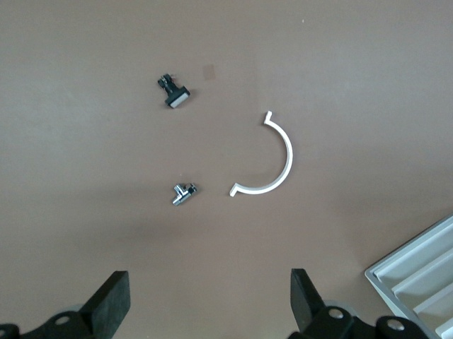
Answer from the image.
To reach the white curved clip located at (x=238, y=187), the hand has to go right.
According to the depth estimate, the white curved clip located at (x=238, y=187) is 0.591 metres from the camera.
